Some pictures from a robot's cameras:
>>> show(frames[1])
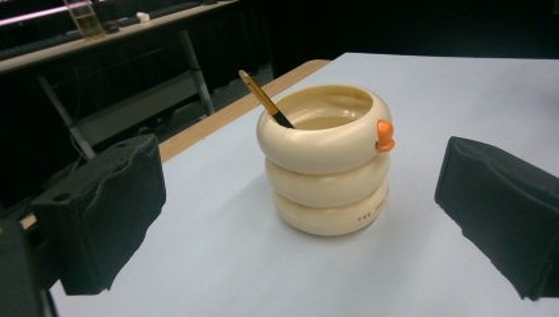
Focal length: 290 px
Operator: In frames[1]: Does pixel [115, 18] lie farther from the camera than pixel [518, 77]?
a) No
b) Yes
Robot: b)
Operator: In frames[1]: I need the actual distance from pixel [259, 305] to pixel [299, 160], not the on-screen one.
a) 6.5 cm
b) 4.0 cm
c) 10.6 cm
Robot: c)
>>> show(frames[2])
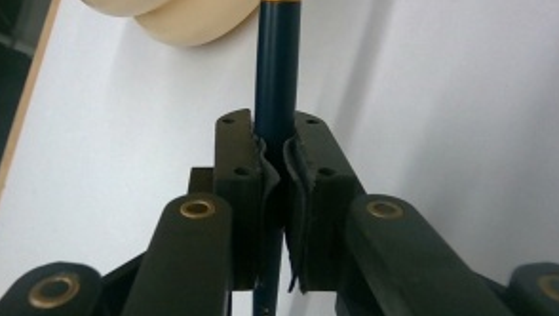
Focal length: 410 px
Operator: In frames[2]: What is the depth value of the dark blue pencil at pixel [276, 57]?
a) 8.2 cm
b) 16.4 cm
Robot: a)
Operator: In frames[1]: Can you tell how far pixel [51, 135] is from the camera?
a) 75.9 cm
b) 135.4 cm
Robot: b)
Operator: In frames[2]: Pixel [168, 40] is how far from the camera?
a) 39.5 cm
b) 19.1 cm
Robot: b)
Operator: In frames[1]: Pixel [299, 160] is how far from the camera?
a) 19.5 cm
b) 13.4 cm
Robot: a)
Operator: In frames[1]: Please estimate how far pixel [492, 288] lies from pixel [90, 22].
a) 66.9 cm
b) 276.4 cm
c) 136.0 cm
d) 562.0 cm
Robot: c)
